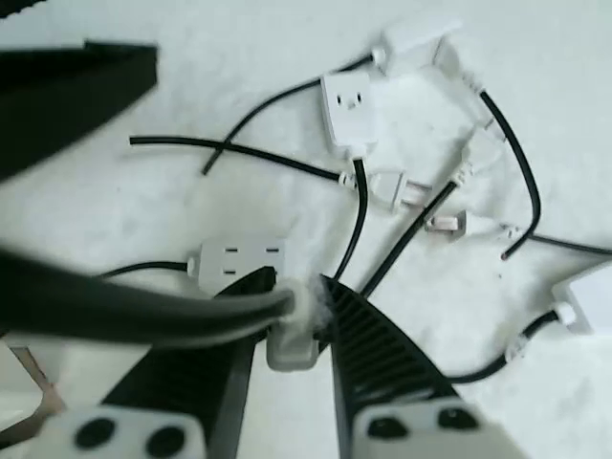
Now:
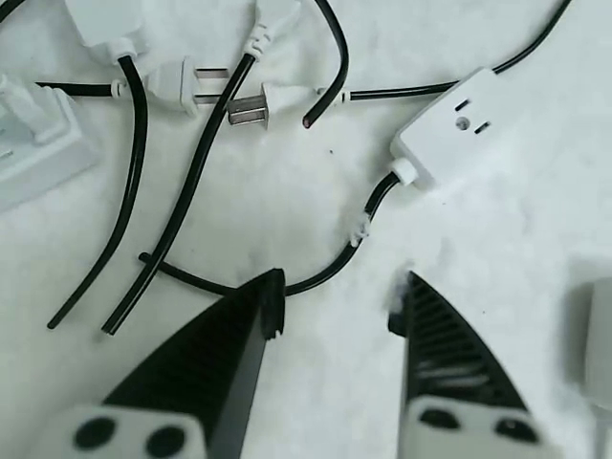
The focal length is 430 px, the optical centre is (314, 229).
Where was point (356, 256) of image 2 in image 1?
[504, 370]
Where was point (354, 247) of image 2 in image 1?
[506, 361]
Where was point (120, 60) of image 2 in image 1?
[354, 161]
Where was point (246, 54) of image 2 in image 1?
[451, 182]
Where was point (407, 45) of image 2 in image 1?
[581, 207]
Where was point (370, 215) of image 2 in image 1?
[528, 340]
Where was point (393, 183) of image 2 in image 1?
[551, 319]
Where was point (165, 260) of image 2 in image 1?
hidden
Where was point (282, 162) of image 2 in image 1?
[456, 271]
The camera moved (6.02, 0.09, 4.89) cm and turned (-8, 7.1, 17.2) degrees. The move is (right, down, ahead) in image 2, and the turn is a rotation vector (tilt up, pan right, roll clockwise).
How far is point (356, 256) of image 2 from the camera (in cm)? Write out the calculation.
Match in image 1: (504, 370)
Lens distortion: small
With the camera's turn undone = (504, 370) rotated by (8, -7.1, -17.2) degrees = (462, 252)
Shift in x = 462 − 356 = 106 px
Pixels from centre = 462 − 314 = 148 px
Depth = (focal length × move right − pixels from centre × move ahead) ÷ shift = (430 × 6.02 − 148 × 4.89) ÷ 106 = (2588.6 − 723.72) ÷ 106 = 1864.88 ÷ 106 = 17.6 cm
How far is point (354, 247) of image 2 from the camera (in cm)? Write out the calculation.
Match in image 1: (506, 361)
Lens distortion: small
With the camera's turn undone = (506, 361) rotated by (8, -7.1, -17.2) degrees = (461, 244)
Shift in x = 461 − 354 = 107 px
Pixels from centre = 461 − 314 = 147 px
Depth = (focal length × move right − pixels from centre × move ahead) ÷ shift = (430 × 6.02 − 147 × 4.89) ÷ 107 = (2588.6 − 718.83) ÷ 107 = 1869.77 ÷ 107 = 17.5 cm
